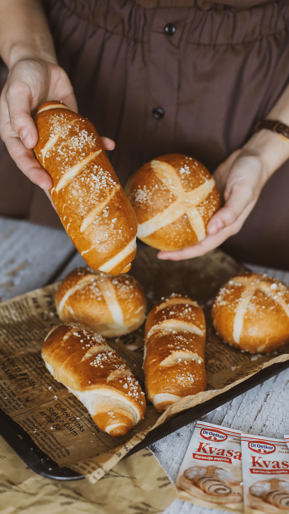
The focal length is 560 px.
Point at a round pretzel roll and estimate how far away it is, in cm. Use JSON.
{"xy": [173, 201], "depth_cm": 63.4}
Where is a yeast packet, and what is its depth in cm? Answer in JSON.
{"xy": [212, 469], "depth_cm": 51.4}
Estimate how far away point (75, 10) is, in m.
0.709
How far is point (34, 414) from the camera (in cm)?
55.6
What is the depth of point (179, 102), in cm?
72.0
